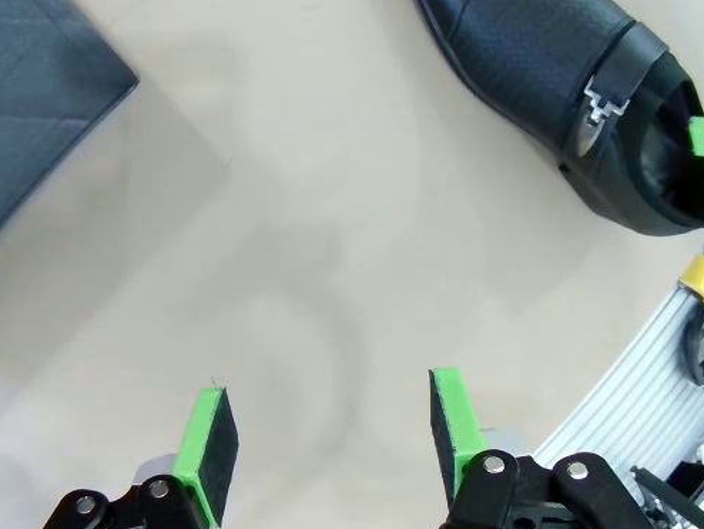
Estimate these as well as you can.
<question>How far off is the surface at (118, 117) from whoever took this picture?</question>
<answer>23.7 centimeters</answer>
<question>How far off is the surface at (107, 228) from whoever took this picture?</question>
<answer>25.0 centimeters</answer>
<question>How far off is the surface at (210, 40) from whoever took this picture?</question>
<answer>24.2 centimeters</answer>
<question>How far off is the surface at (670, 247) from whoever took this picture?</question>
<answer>39.1 centimeters</answer>
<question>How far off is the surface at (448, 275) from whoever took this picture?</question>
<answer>32.2 centimeters</answer>
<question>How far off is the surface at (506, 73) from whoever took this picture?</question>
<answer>26.4 centimeters</answer>
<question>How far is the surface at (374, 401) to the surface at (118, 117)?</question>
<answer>23.0 centimeters</answer>
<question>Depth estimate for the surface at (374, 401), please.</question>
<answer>33.0 centimeters</answer>
